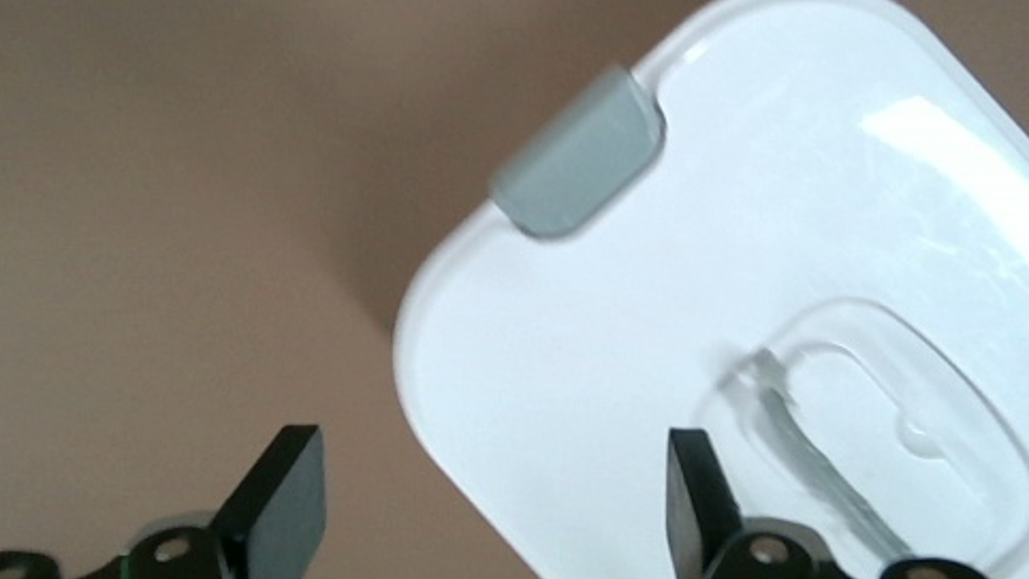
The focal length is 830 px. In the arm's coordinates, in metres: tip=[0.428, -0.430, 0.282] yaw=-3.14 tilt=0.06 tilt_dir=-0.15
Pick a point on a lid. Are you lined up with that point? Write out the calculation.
Lid: pixel (790, 244)
Where the gripper would land: (538, 321)
Gap right in the picture ~ 0.089 m
Gap up in the picture ~ 0.027 m
Picture right, in the arm's axes = (cos(yaw), sin(yaw)) = (cos(-3.14), sin(-3.14)) = (-1.000, -0.002)
Picture up, in the arm's axes = (-sin(yaw), cos(yaw)) = (0.002, -1.000)
Move = gap right * picture right + gap up * picture up = 0.089 * (-1.000, -0.002) + 0.027 * (0.002, -1.000) = (-0.089, -0.027) m
Goal = tip + move = (0.428, -0.430) + (-0.089, -0.027) = (0.339, -0.457) m
Length of the move = sqrt((-0.089)**2 + (-0.027)**2) = 0.093 m
Lined up (within 0.02 m)? 0.093 >= 0.02, so no
